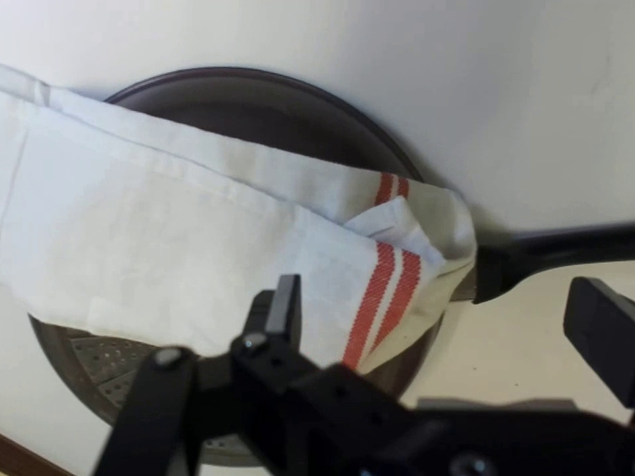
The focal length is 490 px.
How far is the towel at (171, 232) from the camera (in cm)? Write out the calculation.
Physical size ~ 14.4 cm
Edges: (140, 342), (201, 130)
Size in pixels = sqrt((201 - 140)**2 + (342 - 130)**2) = 221 px
Depth = focal length * physical size / size in pixels = 490 * 14.4 / 221 = 31.9 cm
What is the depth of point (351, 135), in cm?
33.2
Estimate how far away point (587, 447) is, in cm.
8.7
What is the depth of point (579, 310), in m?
0.154
